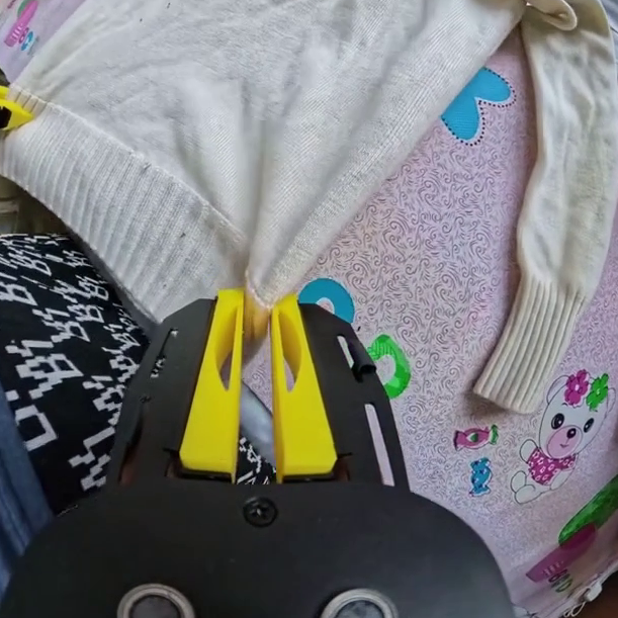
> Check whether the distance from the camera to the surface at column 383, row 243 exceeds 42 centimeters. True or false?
false
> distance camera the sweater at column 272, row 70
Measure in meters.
Around 0.204 meters.
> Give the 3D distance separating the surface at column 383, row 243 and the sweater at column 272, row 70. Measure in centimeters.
About 18.9 centimeters, straight-line.
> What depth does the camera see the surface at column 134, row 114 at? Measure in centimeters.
22.9 centimeters, roughly.
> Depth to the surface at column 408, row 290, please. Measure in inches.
Close to 9.4 inches.
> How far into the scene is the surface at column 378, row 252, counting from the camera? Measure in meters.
Estimated at 0.235 meters.
